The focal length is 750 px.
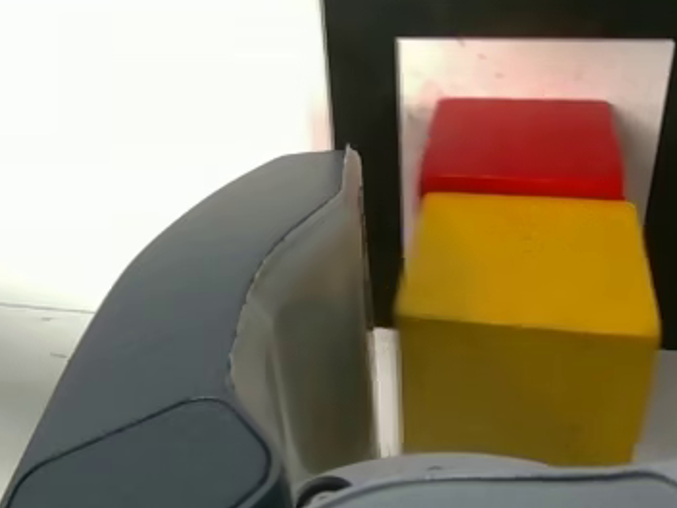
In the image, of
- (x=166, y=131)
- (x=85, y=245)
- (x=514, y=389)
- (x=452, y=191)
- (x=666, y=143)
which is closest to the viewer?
(x=514, y=389)

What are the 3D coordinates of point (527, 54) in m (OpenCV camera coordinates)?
(0.044, -0.046, 0.170)

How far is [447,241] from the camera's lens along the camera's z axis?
0.436 feet

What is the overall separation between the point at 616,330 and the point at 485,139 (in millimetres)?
60

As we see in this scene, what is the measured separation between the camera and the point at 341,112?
0.617 feet

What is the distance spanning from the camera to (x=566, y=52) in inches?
6.61

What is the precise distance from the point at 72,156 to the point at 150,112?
0.03 m

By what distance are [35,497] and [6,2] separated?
0.16m

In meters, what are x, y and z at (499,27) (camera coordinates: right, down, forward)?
(0.036, -0.051, 0.168)

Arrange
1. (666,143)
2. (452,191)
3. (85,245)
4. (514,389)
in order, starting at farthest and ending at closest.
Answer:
(85,245), (666,143), (452,191), (514,389)

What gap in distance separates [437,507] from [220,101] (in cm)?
15.1

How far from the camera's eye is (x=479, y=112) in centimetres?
17.1

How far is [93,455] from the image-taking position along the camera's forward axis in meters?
0.07

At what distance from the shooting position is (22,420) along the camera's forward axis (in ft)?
0.95

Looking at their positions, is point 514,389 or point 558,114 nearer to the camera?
point 514,389

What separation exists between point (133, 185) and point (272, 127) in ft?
0.16

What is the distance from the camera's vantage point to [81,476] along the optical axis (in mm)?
71

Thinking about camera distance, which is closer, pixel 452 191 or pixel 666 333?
pixel 452 191

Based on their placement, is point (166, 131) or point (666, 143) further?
point (166, 131)

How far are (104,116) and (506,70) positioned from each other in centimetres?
10.7

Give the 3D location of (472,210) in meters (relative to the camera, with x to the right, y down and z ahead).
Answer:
(0.025, -0.008, 0.141)

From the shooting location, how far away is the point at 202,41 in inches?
7.28

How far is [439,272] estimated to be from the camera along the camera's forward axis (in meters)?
0.13
